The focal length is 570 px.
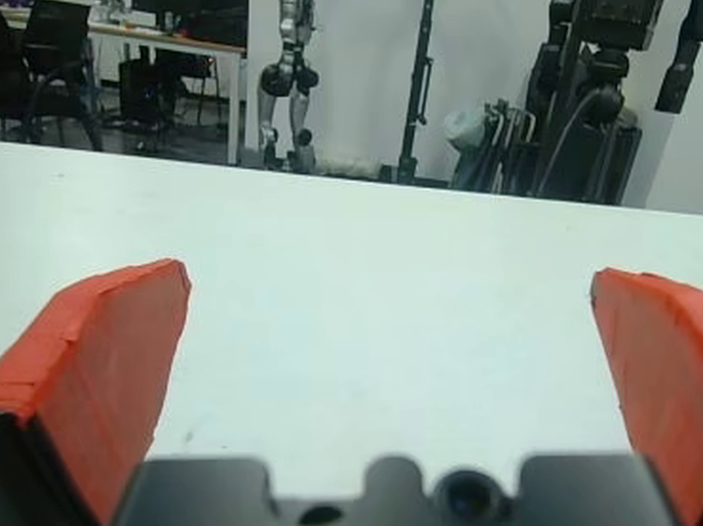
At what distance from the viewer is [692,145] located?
6.418 feet

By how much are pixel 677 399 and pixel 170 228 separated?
1.413ft

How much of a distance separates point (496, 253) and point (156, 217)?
28.7 cm

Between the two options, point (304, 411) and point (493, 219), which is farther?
point (493, 219)

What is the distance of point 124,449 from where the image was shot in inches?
3.85

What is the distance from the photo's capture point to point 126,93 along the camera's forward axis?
371.8cm

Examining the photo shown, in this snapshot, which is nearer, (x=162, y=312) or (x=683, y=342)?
(x=683, y=342)

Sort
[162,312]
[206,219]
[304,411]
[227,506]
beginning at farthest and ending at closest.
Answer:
[206,219] → [304,411] → [162,312] → [227,506]

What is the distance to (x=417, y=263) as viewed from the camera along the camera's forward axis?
0.447 meters

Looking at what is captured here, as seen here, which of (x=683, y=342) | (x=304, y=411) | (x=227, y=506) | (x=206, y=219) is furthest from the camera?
(x=206, y=219)

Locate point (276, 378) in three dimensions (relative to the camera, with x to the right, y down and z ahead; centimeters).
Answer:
(-3.6, 5.6, 27.3)

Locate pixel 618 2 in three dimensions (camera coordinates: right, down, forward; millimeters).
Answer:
(774, -750, 1701)

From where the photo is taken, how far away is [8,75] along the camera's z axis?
2415mm

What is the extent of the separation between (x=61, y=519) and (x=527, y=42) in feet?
10.793

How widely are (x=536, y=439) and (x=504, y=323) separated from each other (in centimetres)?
12.4

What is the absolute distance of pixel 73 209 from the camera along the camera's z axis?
19.25 inches

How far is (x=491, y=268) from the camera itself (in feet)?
1.478

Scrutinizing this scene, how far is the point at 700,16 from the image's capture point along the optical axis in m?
1.623

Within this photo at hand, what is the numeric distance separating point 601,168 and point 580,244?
64.00 inches

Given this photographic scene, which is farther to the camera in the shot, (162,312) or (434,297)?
(434,297)

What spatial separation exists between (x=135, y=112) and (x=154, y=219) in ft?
11.773

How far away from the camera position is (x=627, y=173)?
6.853 ft

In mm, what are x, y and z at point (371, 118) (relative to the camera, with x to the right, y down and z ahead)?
(111, -762, 3164)
